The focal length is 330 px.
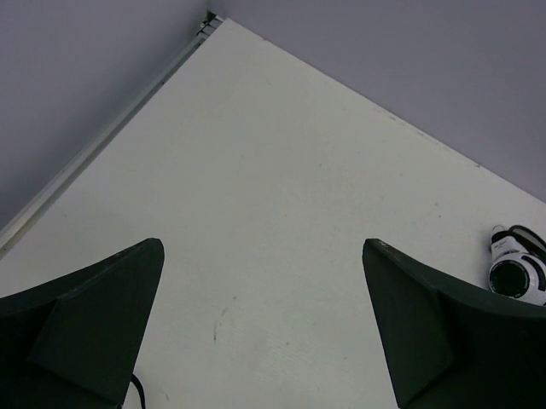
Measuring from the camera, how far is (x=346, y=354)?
0.46 m

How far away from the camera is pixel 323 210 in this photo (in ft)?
1.82

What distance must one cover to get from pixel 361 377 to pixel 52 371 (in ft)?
1.48

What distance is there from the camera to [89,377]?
0.300 ft

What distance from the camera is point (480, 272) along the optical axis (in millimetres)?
607

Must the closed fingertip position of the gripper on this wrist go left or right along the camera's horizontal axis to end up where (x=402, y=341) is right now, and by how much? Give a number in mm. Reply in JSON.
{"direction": "right", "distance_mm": 46}

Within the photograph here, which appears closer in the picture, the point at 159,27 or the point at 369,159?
the point at 159,27

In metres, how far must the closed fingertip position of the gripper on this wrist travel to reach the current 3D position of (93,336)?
0.07

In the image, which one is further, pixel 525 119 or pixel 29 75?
pixel 525 119

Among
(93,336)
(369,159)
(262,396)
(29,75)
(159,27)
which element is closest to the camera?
(93,336)

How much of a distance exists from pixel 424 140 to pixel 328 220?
13.67 inches

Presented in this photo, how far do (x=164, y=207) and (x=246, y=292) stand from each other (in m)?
0.17

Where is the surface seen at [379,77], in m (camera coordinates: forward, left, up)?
(0.686, -0.215, 0.272)

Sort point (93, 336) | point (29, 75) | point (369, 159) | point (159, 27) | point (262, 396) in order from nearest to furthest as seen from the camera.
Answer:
point (93, 336) → point (29, 75) → point (262, 396) → point (159, 27) → point (369, 159)

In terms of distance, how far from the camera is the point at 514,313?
0.203 ft

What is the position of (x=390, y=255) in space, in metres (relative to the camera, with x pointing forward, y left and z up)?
(0.117, -0.041, -0.016)

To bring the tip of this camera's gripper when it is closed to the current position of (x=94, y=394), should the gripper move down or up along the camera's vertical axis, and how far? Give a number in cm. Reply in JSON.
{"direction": "down", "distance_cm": 3.7}

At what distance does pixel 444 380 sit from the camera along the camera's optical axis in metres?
0.08

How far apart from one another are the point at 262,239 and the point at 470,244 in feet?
1.36

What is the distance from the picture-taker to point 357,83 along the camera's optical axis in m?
0.71

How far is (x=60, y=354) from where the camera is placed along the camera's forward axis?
7.9 centimetres

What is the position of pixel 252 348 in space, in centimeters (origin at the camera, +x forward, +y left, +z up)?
(42.1, 3.0, -17.8)

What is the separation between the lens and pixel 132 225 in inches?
17.39

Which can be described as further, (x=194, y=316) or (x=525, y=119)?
(x=525, y=119)

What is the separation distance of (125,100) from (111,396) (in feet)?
1.76

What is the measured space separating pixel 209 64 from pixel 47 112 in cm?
31.1

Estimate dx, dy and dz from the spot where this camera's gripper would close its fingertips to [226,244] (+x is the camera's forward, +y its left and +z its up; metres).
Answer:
(0.323, 0.063, -0.034)
